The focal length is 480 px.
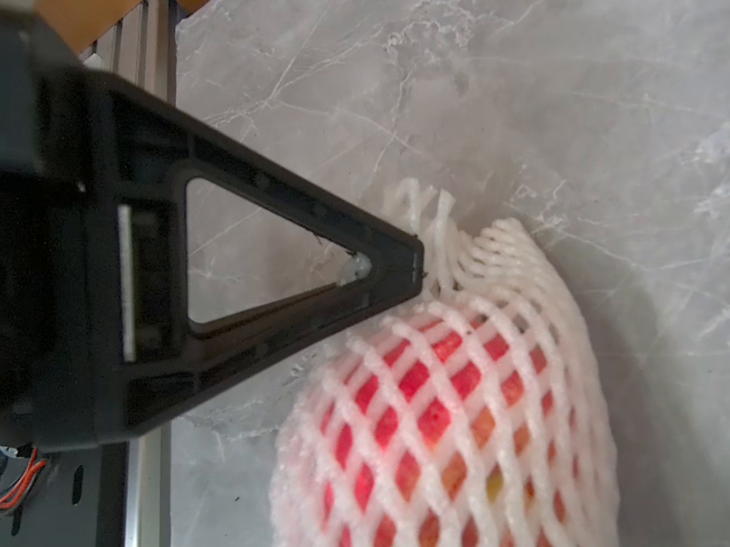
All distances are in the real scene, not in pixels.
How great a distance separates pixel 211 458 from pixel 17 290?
0.136 metres

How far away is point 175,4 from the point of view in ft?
1.523

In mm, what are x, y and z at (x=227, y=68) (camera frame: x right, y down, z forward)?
(-80, -116, 332)

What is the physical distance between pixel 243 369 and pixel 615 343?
10.3 cm

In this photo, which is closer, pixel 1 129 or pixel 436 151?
pixel 1 129

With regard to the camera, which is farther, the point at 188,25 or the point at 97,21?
the point at 97,21

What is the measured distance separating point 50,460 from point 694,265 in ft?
0.919

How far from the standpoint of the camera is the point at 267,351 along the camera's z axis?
0.388 ft

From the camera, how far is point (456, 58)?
221 mm

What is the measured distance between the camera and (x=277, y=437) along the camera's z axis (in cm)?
18.8

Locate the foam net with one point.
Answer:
(446, 513)

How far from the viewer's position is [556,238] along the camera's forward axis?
157 mm

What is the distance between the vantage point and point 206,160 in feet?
0.359

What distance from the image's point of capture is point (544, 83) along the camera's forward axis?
188 mm

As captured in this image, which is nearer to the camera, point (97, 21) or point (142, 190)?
point (142, 190)

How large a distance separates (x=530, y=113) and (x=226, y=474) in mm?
178

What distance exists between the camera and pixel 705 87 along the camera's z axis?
0.149m

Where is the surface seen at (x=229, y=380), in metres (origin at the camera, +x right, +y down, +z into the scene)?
(-0.029, 0.023, 0.113)
